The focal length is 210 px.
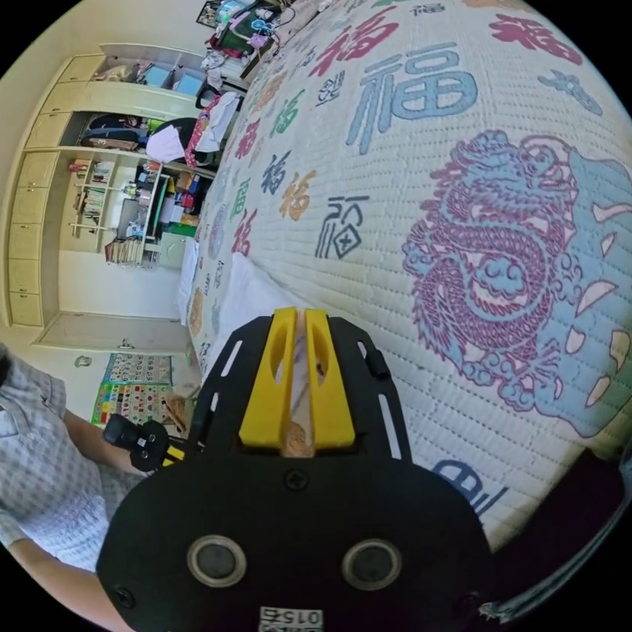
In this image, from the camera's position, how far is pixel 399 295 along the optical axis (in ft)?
0.433

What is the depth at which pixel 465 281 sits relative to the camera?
10.1cm

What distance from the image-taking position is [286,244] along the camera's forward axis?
0.775ft

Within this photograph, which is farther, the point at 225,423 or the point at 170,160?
the point at 170,160

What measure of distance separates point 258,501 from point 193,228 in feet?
8.765

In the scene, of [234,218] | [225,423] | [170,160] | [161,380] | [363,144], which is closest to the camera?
[225,423]

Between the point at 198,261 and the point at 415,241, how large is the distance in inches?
30.64

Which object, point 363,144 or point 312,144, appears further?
point 312,144

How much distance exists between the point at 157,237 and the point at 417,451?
267.5 centimetres

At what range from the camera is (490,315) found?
3.56 inches

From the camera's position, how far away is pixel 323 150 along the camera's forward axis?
19.6 centimetres

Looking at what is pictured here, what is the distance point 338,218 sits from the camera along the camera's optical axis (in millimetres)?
176

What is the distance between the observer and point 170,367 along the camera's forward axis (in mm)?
1768

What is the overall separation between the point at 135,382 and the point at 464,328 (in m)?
2.148

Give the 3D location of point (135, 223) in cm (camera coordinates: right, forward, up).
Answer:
(-199.9, 172.6, 104.2)

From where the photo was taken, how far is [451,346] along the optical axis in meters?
0.106

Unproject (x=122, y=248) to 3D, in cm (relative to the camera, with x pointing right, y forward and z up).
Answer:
(-197.6, 157.5, 69.8)

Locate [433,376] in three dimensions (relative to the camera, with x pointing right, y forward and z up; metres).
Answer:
(0.069, 0.111, -0.035)

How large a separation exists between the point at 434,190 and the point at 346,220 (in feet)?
0.249

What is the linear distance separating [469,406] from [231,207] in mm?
534

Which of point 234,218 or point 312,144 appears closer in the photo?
point 312,144

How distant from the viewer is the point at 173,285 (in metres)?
2.499

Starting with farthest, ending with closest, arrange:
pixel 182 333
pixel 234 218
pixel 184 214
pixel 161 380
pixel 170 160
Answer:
1. pixel 182 333
2. pixel 184 214
3. pixel 161 380
4. pixel 170 160
5. pixel 234 218
